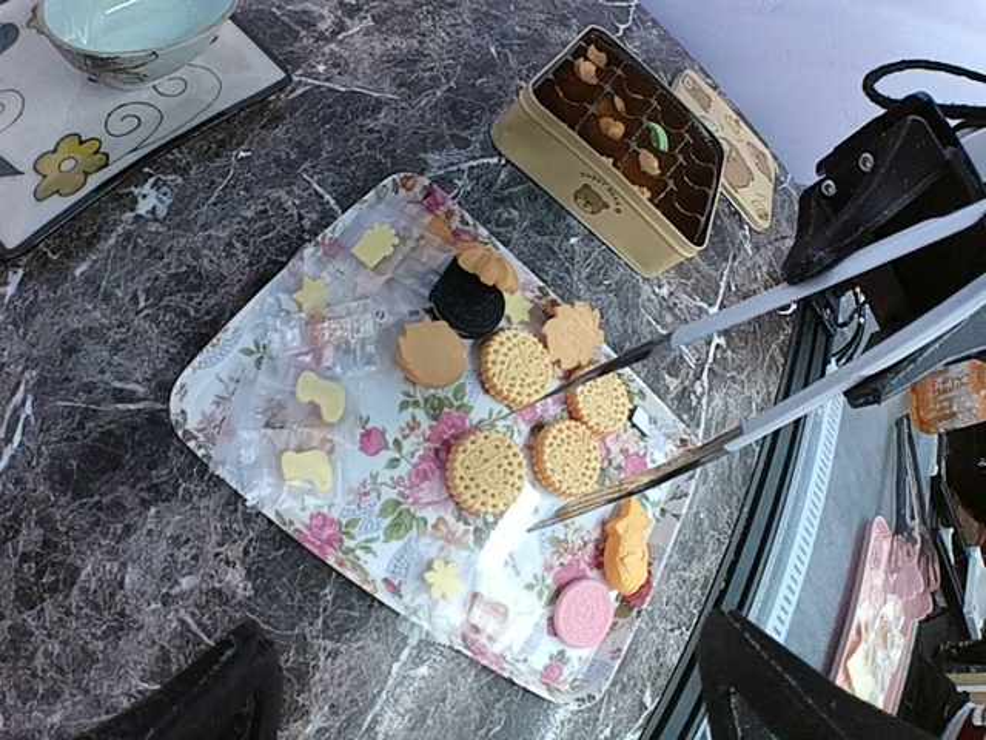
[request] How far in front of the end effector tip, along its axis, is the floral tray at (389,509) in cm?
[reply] Approx. 15.1 centimetres
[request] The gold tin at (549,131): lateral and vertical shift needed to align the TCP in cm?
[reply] Right 4.4 centimetres, up 10.2 centimetres
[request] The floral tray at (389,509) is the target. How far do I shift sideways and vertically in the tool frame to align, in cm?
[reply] Left 5.0 centimetres, down 8.5 centimetres
